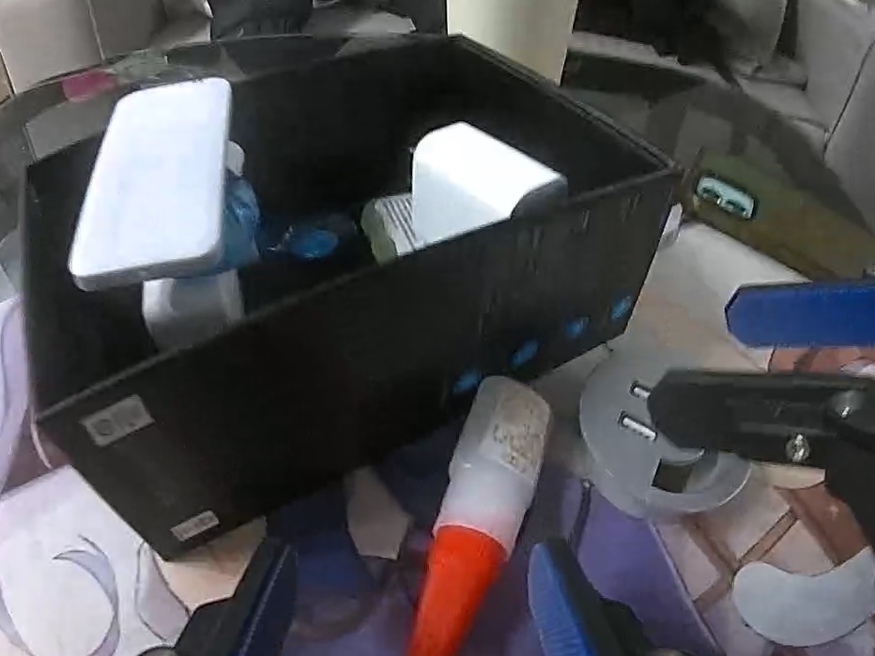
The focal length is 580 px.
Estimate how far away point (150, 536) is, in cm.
13.8
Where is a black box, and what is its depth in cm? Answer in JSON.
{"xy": [325, 343], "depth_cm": 12.2}
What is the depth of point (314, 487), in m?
0.164
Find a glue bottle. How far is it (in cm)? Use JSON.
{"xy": [475, 521], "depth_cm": 14.1}
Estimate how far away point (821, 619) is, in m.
0.139
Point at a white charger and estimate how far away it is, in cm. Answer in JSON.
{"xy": [484, 183], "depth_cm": 15.6}
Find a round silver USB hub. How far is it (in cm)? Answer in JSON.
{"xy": [615, 450], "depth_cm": 15.5}
